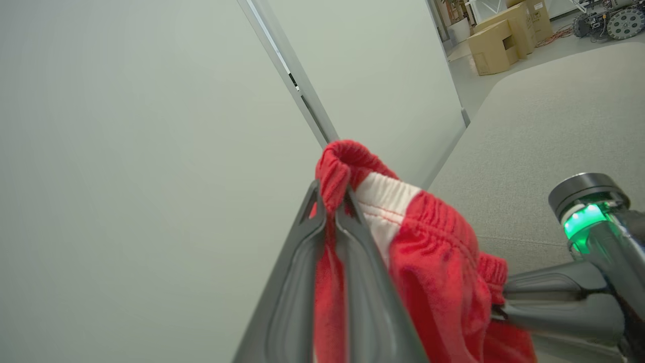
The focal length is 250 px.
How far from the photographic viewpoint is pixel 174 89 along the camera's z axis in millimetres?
517

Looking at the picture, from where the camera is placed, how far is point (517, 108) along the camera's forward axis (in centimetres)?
77.9

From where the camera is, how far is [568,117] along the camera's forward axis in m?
0.59

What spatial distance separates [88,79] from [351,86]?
703mm

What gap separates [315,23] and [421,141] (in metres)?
0.65

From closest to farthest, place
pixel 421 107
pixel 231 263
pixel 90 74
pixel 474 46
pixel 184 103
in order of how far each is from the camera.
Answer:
pixel 90 74 < pixel 184 103 < pixel 231 263 < pixel 421 107 < pixel 474 46

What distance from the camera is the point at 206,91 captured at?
55.9cm

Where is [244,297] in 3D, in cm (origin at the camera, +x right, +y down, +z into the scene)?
(-21.0, 27.8, 63.9)

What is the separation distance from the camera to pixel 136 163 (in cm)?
48.1

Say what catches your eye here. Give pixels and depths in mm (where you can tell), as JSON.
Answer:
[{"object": "grey seat", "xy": [544, 126], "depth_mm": 622}, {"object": "garment", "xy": [433, 252]}]

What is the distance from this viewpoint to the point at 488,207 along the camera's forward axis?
0.53 metres

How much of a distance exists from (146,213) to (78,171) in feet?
0.44

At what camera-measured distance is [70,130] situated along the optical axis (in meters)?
0.41

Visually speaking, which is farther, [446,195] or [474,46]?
[474,46]

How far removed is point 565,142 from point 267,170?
2.369 ft

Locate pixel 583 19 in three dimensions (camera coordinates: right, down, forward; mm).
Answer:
(1833, -1218, 1564)

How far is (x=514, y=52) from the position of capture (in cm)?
206.9

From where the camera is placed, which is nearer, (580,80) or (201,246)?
(201,246)
